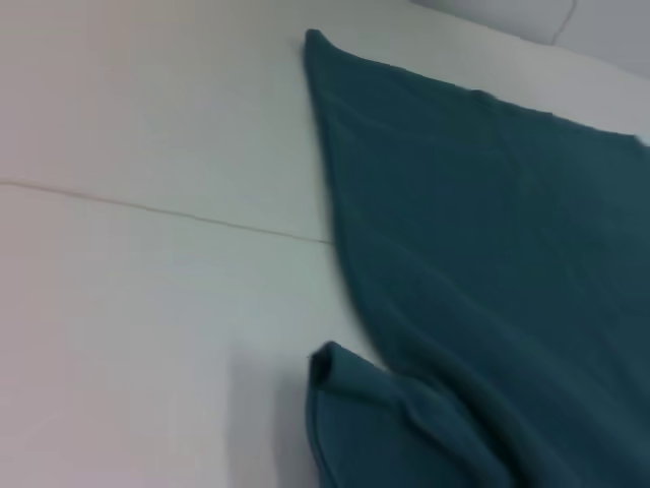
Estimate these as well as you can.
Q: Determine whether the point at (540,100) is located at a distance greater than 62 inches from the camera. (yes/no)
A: No.
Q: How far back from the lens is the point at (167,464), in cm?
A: The camera is 20.9 centimetres from the point at (167,464).
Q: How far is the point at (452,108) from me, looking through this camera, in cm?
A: Somewhere near 55.7 centimetres.
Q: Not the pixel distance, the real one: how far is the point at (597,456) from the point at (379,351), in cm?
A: Around 10.4 centimetres.
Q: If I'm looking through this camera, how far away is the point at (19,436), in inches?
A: Looks like 7.9 inches.
